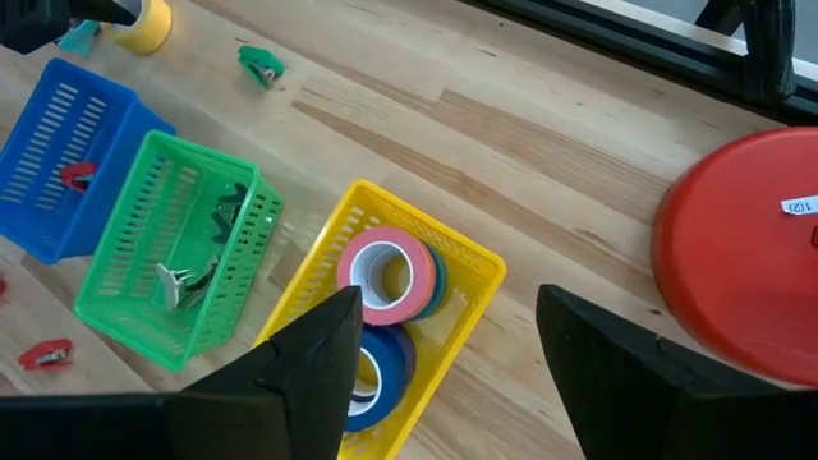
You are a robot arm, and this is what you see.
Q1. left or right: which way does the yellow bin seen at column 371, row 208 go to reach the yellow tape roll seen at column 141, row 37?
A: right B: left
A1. B

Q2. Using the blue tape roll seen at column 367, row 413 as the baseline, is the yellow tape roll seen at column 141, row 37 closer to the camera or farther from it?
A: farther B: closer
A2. A

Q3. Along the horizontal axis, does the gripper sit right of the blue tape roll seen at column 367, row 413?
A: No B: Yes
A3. B

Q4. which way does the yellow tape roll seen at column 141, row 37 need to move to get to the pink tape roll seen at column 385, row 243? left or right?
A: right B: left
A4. A

